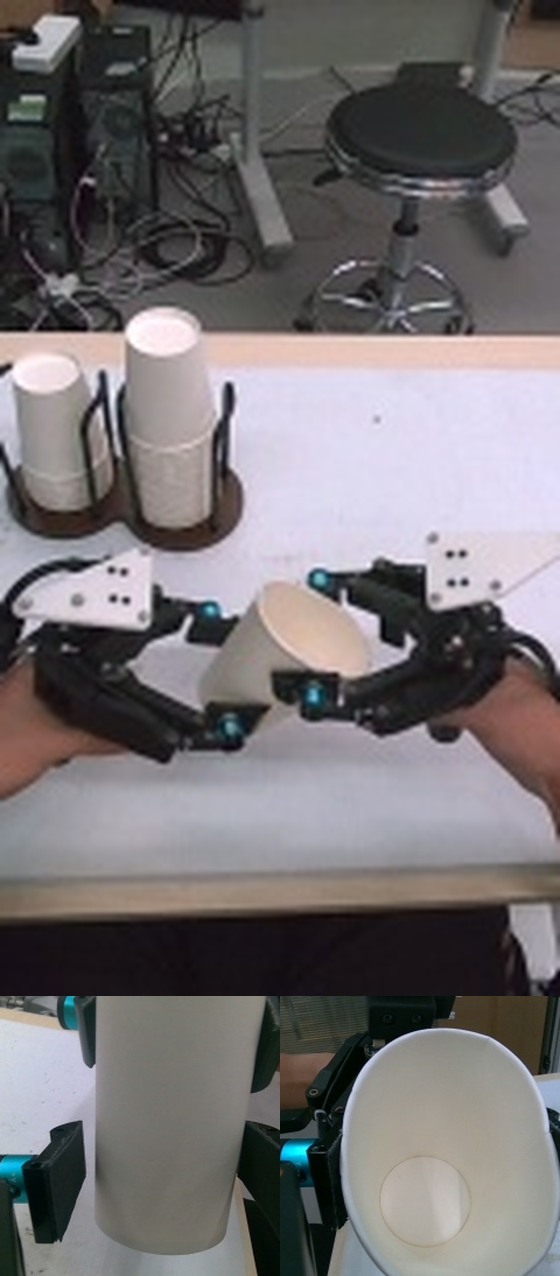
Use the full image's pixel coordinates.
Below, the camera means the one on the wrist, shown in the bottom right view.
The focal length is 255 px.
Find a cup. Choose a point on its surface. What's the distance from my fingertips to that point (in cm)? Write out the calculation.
Where the fingertips would meet: at (442, 1150), depth ≈ 11.2 cm
Cup: at (449, 1154), depth ≈ 16.9 cm
Forward = object depth − fingertip depth = 16.9 − 11.2 = 5.7 cm
Right of the fingertips ≈ 0.9 cm
Down from the fingertips ≈ 0.6 cm
Straight-line distance = √(forward² + right² + down²) = √(5.7² + 0.9² + 0.6²) = 5.8 cm
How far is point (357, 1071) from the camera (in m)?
0.17
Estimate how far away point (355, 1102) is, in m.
0.09
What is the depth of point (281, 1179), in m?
0.07
